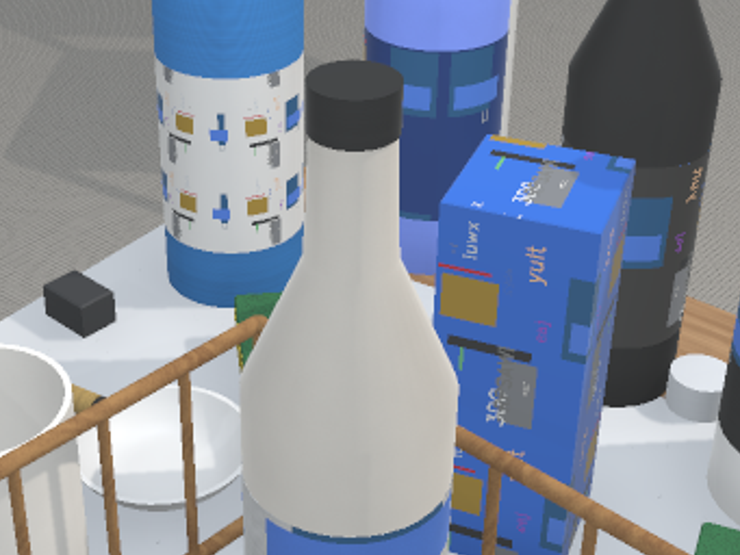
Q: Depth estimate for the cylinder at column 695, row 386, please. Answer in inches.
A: Approx. 30.0 in
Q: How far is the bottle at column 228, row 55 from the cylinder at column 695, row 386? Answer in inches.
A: Approx. 12.3 in
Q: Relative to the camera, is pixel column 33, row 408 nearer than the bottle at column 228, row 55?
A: Yes
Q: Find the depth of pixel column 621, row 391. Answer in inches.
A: Approx. 30.5 in
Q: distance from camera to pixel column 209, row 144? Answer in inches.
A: Approx. 31.2 in
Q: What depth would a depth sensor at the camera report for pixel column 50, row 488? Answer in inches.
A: Approx. 23.0 in
